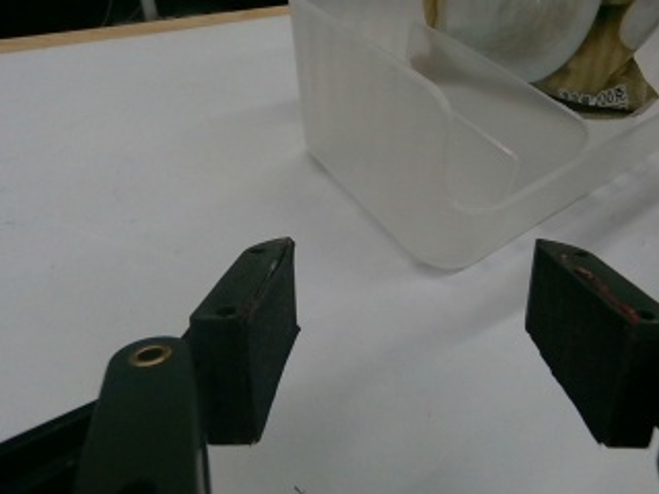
Find a brown printed packet and give the pixel. -> x=600, y=91
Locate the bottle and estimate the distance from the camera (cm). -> Not in the image
